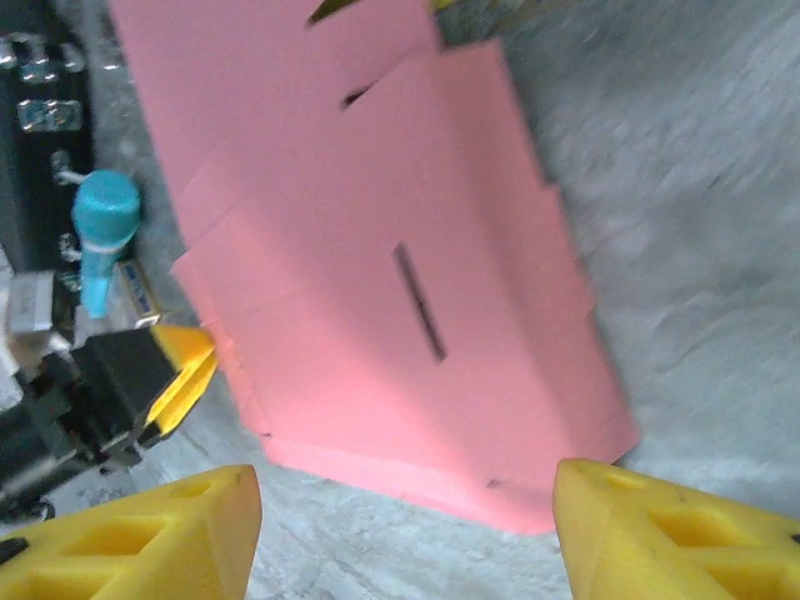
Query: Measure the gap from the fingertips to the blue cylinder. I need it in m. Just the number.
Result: 0.365
